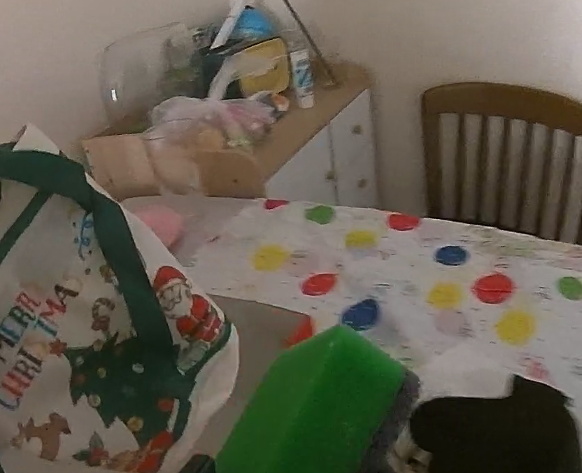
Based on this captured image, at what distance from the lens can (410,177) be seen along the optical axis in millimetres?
1322

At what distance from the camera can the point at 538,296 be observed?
49.6 centimetres

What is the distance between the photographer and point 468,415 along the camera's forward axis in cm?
34.2

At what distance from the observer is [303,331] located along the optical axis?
0.344m

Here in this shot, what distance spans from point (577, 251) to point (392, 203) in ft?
2.710

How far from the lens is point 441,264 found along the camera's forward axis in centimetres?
56.6

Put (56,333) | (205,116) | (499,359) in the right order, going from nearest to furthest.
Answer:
(56,333), (499,359), (205,116)

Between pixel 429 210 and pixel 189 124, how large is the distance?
74.9 cm

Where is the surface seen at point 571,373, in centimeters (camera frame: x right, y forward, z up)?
(24.9, 40.3, -11.1)

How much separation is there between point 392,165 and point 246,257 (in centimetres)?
79.5

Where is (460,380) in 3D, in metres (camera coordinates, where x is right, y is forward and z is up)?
(0.145, 0.414, -0.118)

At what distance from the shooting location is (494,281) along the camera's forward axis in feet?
1.730

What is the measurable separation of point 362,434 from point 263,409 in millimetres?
29

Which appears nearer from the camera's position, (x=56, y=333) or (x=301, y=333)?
(x=56, y=333)

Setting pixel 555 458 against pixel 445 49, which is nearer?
pixel 555 458

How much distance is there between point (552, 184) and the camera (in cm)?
110.6

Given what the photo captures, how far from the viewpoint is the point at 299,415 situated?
0.111m

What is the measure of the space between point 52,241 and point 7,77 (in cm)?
65.2

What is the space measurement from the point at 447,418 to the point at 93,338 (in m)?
0.250

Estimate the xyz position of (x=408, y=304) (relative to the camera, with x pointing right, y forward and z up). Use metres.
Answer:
(0.118, 0.514, -0.066)

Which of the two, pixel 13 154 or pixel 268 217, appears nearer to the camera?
pixel 13 154

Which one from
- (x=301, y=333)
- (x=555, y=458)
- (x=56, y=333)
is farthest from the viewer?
(x=301, y=333)

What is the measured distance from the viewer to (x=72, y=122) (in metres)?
0.849
